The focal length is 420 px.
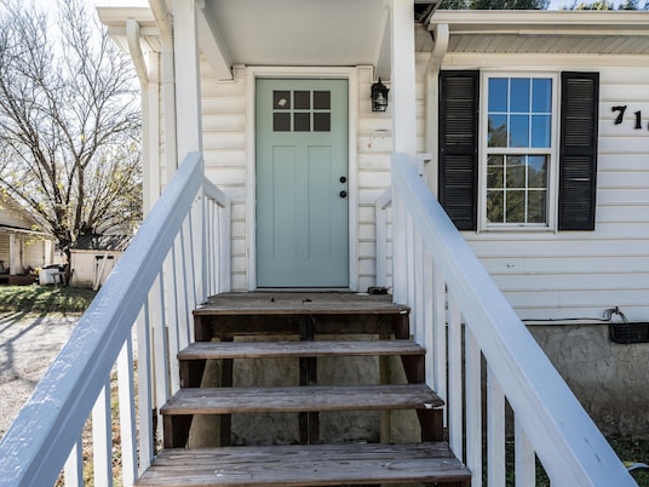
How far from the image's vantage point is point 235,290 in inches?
136

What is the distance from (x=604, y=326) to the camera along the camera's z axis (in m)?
3.66

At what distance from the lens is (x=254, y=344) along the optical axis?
2015 millimetres

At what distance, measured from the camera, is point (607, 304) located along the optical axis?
365 cm

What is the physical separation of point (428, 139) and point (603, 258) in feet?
5.92

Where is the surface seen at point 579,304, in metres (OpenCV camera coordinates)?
(2.13, 0.51, 3.62)

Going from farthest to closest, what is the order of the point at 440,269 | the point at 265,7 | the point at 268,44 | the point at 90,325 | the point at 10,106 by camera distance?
the point at 10,106 > the point at 268,44 > the point at 265,7 > the point at 440,269 > the point at 90,325

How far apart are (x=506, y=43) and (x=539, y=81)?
0.48 m

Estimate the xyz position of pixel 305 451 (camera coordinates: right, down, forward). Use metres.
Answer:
(-0.07, 0.78, 1.58)

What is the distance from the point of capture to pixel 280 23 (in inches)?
108

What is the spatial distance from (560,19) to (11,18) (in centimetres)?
1364

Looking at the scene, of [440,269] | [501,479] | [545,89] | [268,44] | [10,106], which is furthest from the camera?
[10,106]

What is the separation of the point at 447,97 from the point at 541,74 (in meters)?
0.86

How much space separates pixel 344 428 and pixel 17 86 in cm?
1277

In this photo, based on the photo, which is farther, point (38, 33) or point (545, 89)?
point (38, 33)

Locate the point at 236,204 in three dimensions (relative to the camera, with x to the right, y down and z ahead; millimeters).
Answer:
(-744, -331, 3480)

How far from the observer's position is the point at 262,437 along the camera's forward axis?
3523 millimetres

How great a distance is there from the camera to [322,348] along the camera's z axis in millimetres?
1985

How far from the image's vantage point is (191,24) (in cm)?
223

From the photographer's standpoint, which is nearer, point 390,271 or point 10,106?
point 390,271

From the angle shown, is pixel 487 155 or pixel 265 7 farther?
pixel 487 155

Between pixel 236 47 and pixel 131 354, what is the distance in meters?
2.58

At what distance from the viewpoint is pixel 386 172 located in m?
3.55
